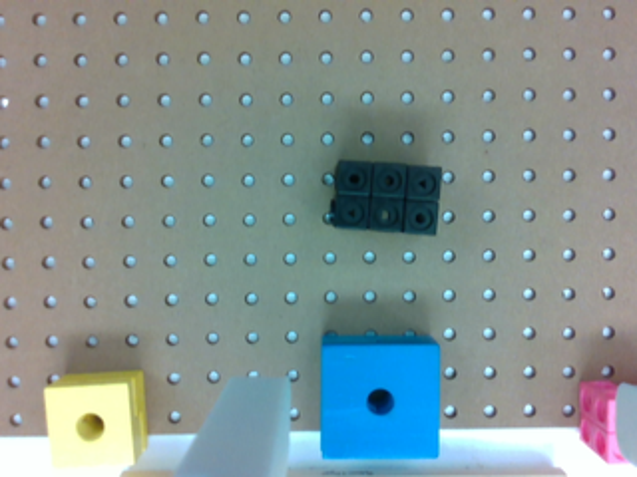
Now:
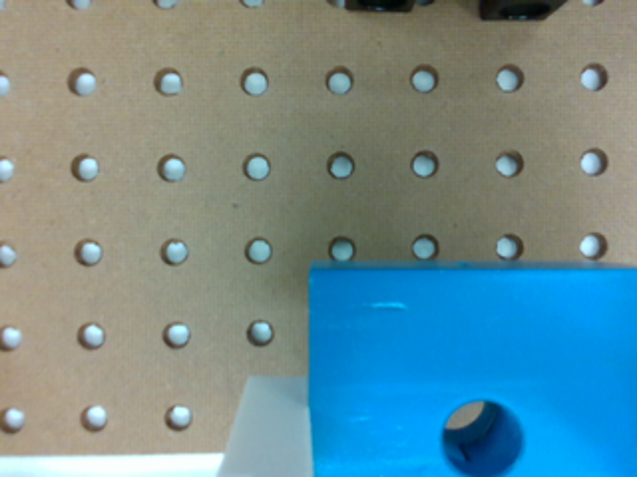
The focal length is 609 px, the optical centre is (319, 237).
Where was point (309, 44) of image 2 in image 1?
[315, 241]
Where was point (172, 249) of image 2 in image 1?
[251, 335]
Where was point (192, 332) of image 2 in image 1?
[260, 375]
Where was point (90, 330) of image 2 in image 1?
[212, 374]
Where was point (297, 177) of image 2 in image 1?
[310, 302]
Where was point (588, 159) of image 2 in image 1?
[446, 293]
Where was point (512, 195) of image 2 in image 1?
[411, 311]
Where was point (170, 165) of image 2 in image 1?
[250, 297]
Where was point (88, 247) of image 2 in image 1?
[211, 335]
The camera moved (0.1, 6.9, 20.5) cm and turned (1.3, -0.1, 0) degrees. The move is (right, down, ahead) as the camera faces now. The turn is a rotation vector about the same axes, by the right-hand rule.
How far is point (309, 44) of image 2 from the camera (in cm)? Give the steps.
Match in image 1: (315, 241)
Lens distortion: small
With the camera's turn undone = (315, 241) rotated by (-1.3, 0.1, 0) degrees = (316, 255)
Shift in y = 255 - 44 = 211 px
Pixels from centre = 255 - 237 = 18 px
Depth = (focal length * move down - pixels from centre * move ahead) / shift = (609 * 6.9 - 18 * 20.5) / 211 = (4202.1 - 369) / 211 = 3833.1 / 211 = 18.2 cm
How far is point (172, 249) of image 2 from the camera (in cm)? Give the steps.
Match in image 1: (251, 335)
Lens distortion: small
With the camera's turn undone = (251, 335) rotated by (-1.3, 0.1, 0) degrees = (252, 349)
Shift in y = 349 - 249 = 100 px
Pixels from centre = 349 - 237 = 112 px
Depth = (focal length * move down - pixels from centre * move ahead) / shift = (609 * 6.9 - 112 * 20.5) / 100 = (4202.1 - 2296) / 100 = 1906.1 / 100 = 19.1 cm
